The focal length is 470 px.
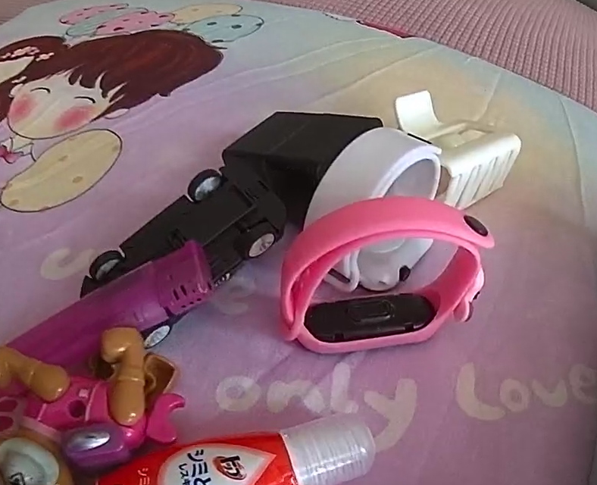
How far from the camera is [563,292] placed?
0.162m

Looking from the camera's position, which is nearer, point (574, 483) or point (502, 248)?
point (574, 483)

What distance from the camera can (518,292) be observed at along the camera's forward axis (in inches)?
6.35

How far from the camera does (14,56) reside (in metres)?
0.324

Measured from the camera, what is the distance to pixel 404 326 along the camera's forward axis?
142mm

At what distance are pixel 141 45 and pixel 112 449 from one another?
29.5cm

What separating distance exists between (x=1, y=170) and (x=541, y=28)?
492 mm

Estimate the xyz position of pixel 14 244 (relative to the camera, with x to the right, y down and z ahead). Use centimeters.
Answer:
(-12.4, -0.7, 18.1)

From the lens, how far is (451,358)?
0.467ft

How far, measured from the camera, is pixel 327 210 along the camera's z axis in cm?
14.5

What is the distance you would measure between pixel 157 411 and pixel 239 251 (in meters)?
0.055

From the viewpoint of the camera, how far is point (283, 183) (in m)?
0.164

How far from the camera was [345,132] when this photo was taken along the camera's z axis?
0.168 m

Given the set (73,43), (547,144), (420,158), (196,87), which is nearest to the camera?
(420,158)

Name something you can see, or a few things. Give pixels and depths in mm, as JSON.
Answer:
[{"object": "black toy car", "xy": [187, 231], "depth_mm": 146}, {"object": "pink wristband", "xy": [384, 274], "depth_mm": 160}, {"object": "white clip", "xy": [464, 153], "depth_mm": 171}, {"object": "white roll", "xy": [392, 172], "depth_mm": 142}]

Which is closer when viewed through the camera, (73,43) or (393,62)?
(393,62)

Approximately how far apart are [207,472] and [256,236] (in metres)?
0.072

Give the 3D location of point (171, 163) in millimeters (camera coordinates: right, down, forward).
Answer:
(-57, -39, 210)
